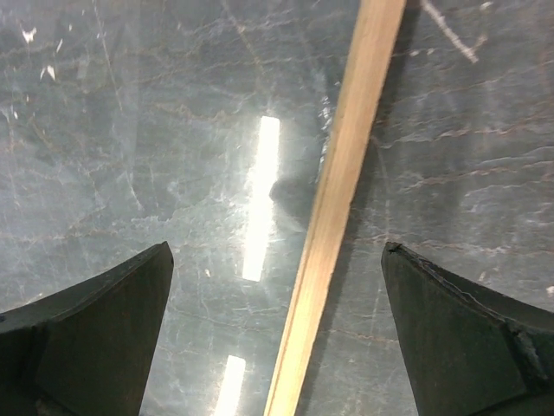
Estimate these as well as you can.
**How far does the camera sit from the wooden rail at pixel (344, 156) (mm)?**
About 187 mm from the camera.

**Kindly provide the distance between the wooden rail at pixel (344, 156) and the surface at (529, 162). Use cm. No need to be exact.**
Roughly 9 cm in a straight line.

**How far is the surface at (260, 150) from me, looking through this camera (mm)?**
That's 210 mm.

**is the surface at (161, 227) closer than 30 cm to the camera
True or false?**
True

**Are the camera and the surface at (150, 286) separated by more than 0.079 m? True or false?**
True

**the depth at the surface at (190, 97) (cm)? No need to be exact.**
Approximately 21 cm.

